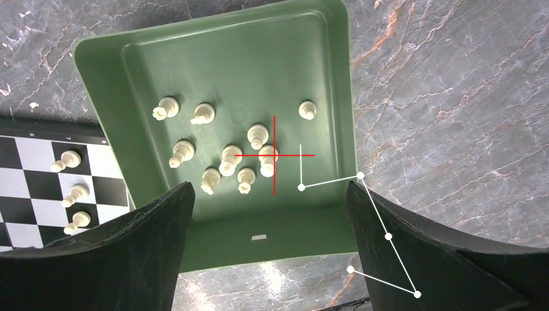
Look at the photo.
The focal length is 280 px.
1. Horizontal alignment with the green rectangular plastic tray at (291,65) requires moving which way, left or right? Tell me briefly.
Right, as far as I can tell.
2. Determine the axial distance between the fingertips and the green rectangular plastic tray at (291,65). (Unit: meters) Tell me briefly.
Approximately 0.131 metres.
